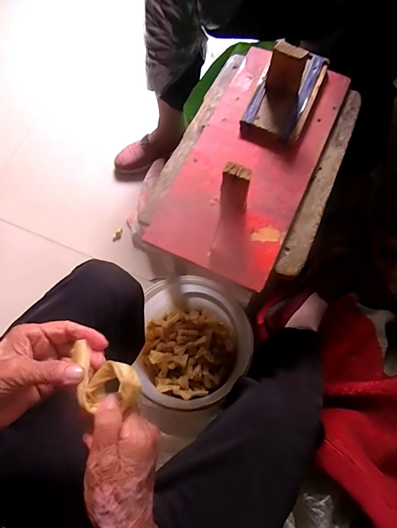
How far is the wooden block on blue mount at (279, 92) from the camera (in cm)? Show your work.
Edges: (303, 49), (262, 143)
Actual span ~ 14.2 cm
Apparent span = sqrt((303 - 262)**2 + (143 - 49)**2) = 103 px
Focal length ~ 350 px
Depth = focal length * actual span / apparent span = 350 * 14.2 / 103 = 48.3 cm
